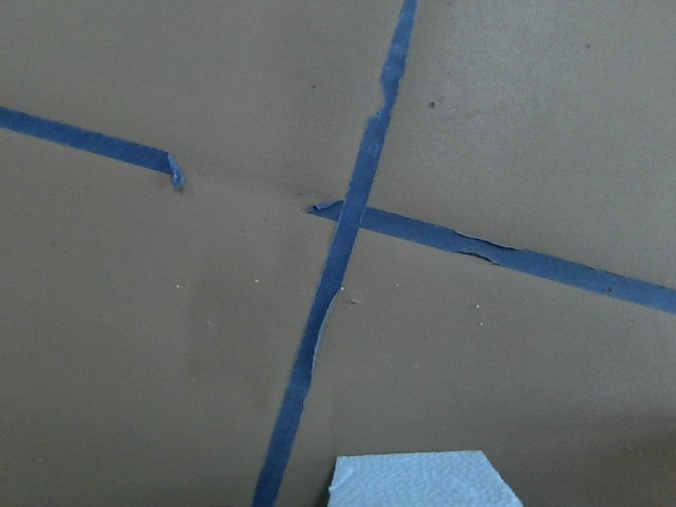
(1) Is the spot at pixel 326,136 less than 40 cm from the camera? Yes or no?
Solution: yes
(2) Measure how far the spot at pixel 371,388 and the spot at pixel 632,85 are from each other. [cm]
Solution: 17.6 cm
(3) distance from camera to the spot at pixel 211,95 in cm?
Solution: 23.1 cm
(4) What is the distance between the camera and the spot at pixel 150,208 in cm?
Solution: 22.7 cm
(5) please estimate depth for the spot at pixel 423,262
[cm]
Solution: 21.5 cm
(6) If I'm looking through this camera, how far away is the spot at pixel 632,85 in cm?
Solution: 21.5 cm
(7) Compute the depth of the spot at pixel 314,257 in camera coordinates. [cm]
Solution: 21.9 cm
